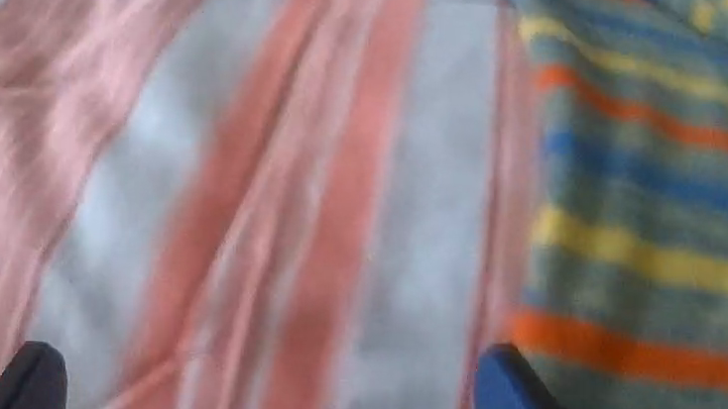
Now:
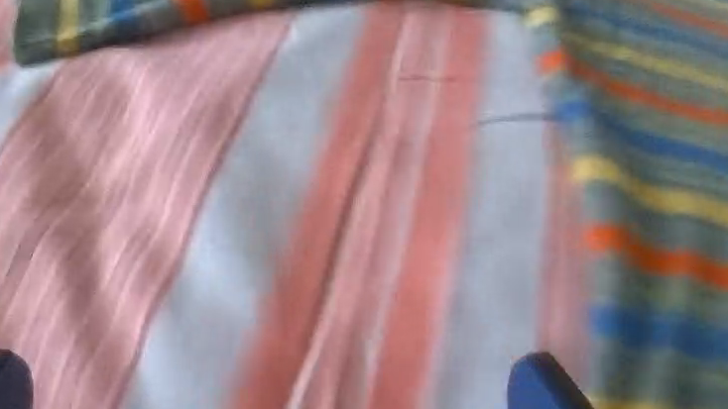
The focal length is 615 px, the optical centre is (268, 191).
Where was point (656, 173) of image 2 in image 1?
[609, 42]
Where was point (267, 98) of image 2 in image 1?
out of view
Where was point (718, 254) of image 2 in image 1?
[679, 113]
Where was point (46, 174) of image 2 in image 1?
[6, 63]
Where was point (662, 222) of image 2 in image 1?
[617, 78]
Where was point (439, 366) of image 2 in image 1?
[387, 204]
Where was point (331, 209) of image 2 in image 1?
[277, 70]
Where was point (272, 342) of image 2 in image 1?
[212, 181]
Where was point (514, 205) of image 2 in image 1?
[463, 69]
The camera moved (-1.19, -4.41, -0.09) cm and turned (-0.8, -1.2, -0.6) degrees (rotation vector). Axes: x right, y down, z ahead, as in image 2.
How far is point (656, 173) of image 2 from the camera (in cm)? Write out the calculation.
In image 1: (609, 42)
Lens distortion: too large to triangulate
Depth ≈ 18.3 cm
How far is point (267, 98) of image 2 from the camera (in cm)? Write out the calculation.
In image 1: out of view, so can't triangulate
Depth ≈ 21.2 cm
